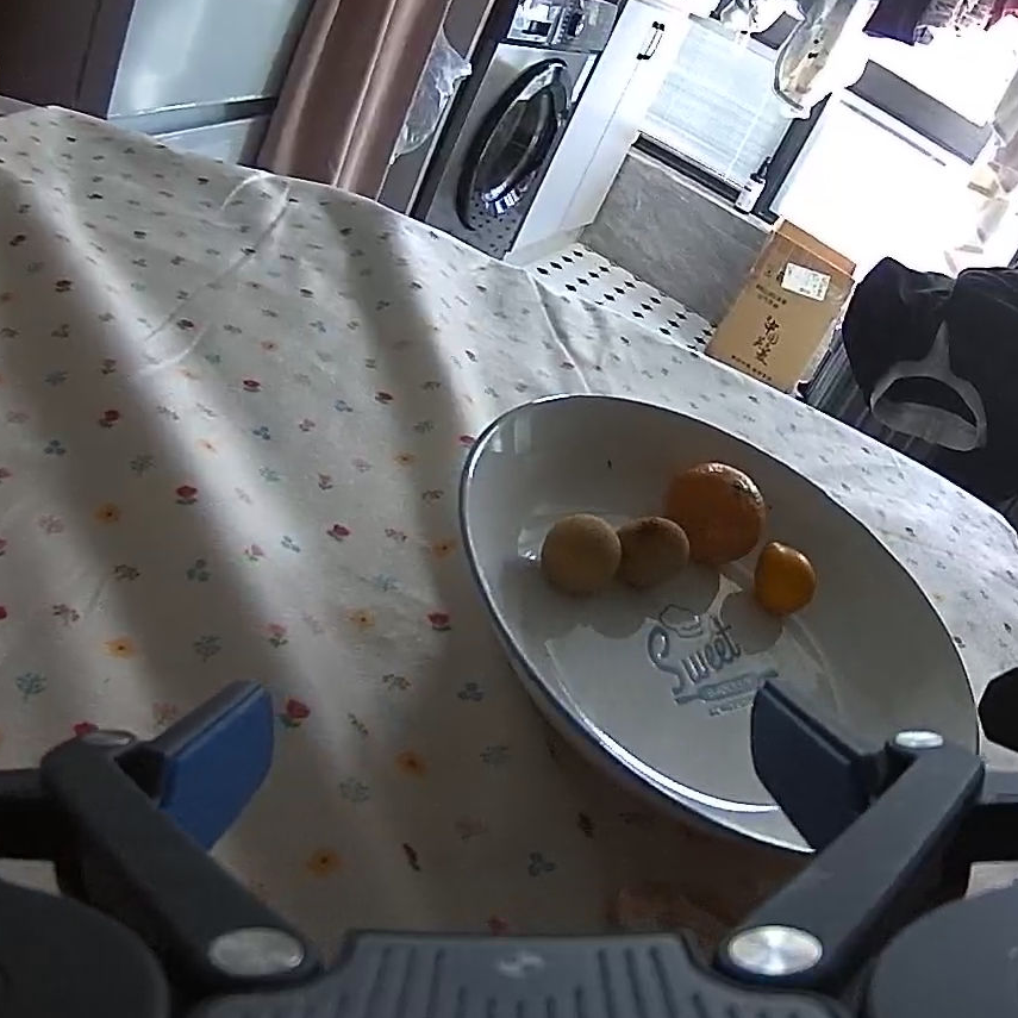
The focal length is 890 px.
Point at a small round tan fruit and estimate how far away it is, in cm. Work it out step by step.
Position in the image: (576, 550)
Opposite edges: (574, 595), (587, 514)
Size in pixels = sqrt((587 - 574)^2 + (595 - 514)^2) = 82 px
True size: about 2.8 cm
Depth = focal length * true size / size in pixels = 890 * 2.8 / 82 = 30.4 cm
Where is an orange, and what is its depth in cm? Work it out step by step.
Position in the image: (716, 501)
Opposite edges: (689, 468), (745, 554)
Size in pixels = sqrt((745 - 689)^2 + (554 - 468)^2) = 103 px
True size: about 4.0 cm
Depth = focal length * true size / size in pixels = 890 * 4.0 / 103 = 34.6 cm
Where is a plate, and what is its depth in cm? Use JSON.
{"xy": [649, 679], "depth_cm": 28.4}
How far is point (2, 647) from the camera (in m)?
0.197
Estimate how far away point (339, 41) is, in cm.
108.7
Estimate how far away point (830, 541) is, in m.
0.353
